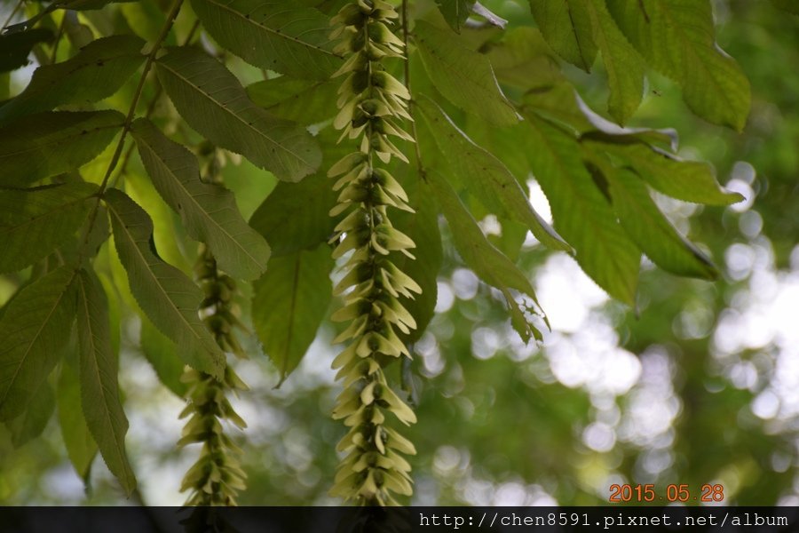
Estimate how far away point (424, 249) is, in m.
2.404
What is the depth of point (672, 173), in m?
2.463
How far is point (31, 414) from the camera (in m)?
2.491
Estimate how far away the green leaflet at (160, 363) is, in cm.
248.9
